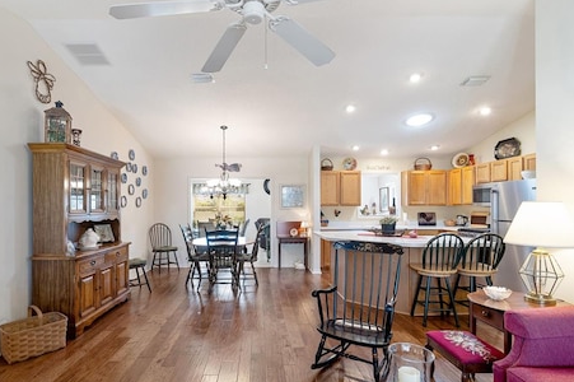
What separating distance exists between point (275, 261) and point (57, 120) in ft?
16.2

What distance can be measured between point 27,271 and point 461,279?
5.10 m

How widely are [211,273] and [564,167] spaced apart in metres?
4.35

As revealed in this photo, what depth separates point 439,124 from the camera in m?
5.80

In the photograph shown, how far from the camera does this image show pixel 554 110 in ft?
9.28

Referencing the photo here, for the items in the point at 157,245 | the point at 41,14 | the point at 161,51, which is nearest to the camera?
the point at 41,14

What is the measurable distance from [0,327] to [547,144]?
16.0ft

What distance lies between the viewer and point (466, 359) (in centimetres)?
204

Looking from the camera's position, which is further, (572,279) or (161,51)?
(161,51)

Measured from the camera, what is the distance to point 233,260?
4916 mm

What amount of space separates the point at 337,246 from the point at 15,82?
3.49 meters

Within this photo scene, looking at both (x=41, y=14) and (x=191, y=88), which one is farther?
(x=191, y=88)

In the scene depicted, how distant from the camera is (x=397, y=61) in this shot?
4.02 metres

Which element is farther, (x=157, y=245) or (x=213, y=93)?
(x=157, y=245)

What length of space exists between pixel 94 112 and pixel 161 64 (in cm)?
142

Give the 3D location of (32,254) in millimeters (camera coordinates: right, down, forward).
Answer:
(-2639, 652, 3065)

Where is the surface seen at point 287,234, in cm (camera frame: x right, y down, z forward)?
(-5, 97, 702)

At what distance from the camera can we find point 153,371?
2.44 m

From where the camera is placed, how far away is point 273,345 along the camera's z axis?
9.80ft

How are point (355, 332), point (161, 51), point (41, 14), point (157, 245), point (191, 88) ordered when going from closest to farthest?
point (355, 332)
point (41, 14)
point (161, 51)
point (191, 88)
point (157, 245)

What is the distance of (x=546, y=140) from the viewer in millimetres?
2887

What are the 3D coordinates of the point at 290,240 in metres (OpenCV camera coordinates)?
(0.04, 1.04, 6.76)

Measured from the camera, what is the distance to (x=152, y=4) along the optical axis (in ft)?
5.44
